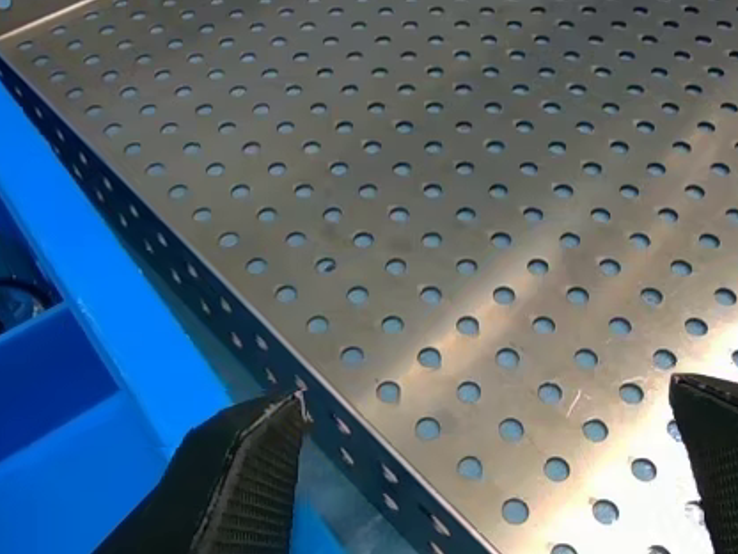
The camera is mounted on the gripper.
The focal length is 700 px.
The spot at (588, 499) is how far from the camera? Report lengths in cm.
I'd say 16.6 centimeters.
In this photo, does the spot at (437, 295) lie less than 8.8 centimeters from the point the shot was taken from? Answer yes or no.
no
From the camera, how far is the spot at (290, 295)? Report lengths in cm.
Around 21.4 centimeters.
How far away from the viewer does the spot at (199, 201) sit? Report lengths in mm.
Roughly 241 millimeters.
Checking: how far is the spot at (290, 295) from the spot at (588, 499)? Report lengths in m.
Close to 0.103 meters.
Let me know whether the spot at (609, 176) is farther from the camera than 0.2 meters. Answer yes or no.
yes
